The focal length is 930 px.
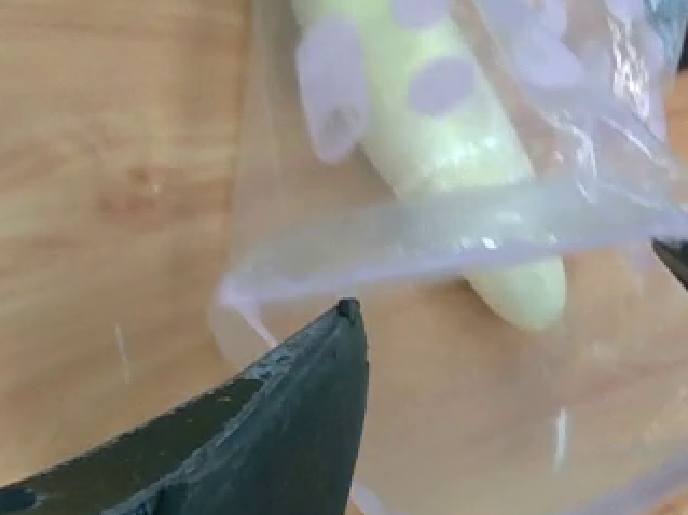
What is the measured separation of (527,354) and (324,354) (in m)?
0.33

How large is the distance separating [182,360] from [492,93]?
6.34 inches

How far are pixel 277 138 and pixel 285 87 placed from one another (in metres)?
0.02

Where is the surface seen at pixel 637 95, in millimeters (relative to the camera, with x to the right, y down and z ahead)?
(134, -74, 410)

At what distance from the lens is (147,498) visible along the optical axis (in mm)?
79

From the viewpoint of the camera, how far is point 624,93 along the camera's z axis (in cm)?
40.2

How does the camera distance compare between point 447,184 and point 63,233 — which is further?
point 63,233

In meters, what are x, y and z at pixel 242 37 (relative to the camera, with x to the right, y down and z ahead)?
(-0.044, -0.100, 0.438)

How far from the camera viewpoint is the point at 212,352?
0.40 metres

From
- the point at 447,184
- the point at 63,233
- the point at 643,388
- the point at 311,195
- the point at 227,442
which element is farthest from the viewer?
the point at 643,388

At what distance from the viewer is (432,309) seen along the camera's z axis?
1.420 ft

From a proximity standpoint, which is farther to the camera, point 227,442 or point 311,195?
point 311,195

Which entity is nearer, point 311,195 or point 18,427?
point 18,427

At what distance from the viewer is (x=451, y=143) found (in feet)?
1.17

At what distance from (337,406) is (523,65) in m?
0.27

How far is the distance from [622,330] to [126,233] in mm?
238

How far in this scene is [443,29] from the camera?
0.36 metres

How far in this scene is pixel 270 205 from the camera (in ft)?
1.37

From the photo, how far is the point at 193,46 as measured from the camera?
429 mm

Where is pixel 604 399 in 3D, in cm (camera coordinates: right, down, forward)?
(12.8, 7.1, 44.9)

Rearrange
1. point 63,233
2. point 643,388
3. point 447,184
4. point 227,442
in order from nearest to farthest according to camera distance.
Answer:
point 227,442
point 447,184
point 63,233
point 643,388

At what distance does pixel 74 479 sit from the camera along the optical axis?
0.09m
